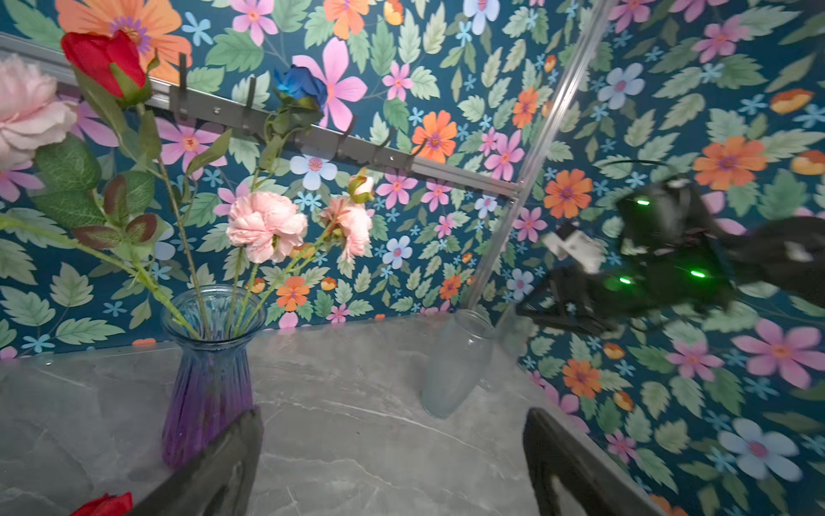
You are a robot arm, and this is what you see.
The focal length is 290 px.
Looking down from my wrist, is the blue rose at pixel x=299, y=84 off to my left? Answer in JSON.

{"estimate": true}

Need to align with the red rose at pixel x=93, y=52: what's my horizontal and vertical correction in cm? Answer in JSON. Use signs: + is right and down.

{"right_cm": -26.9, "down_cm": -13.0}

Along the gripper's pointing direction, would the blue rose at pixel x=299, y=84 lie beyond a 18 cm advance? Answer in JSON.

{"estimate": true}

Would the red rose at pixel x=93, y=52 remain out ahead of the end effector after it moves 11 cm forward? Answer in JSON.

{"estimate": true}

